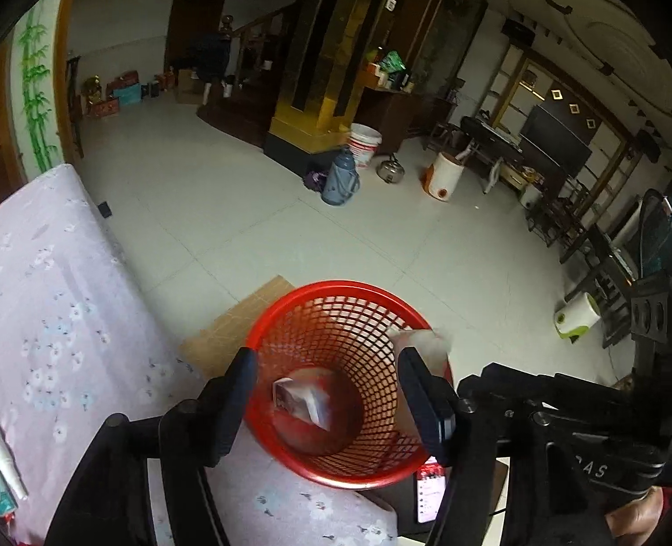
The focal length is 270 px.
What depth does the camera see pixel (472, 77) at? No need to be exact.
About 332 centimetres
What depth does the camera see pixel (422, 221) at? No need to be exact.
About 200 centimetres
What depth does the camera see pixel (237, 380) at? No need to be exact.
About 9 centimetres
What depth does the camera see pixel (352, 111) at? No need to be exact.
About 180 centimetres
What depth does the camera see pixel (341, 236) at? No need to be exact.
About 160 centimetres
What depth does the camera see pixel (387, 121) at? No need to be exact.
About 215 centimetres
